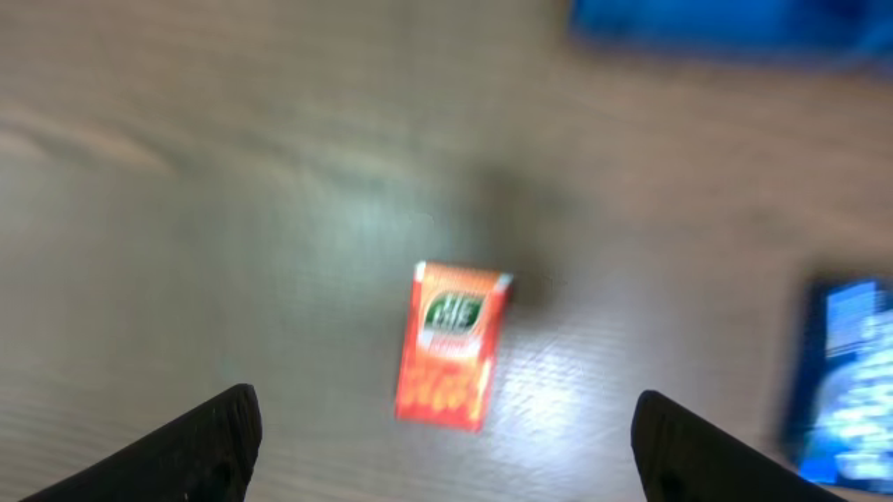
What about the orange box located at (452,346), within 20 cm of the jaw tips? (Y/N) Y
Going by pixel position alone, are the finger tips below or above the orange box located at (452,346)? below
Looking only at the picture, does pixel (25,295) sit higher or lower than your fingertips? higher
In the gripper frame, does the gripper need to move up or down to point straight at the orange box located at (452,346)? down
